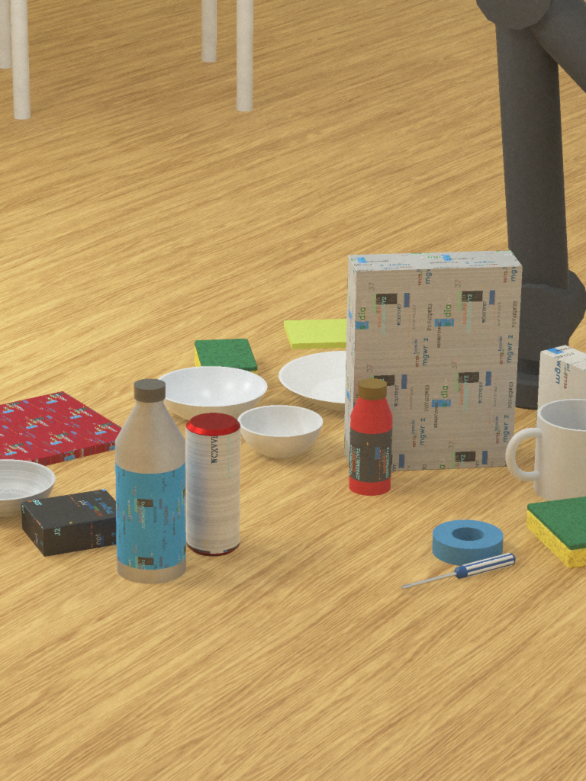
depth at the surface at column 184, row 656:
2.1m.
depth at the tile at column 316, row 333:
2.9m.
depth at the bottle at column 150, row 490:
2.2m.
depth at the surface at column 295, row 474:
2.5m.
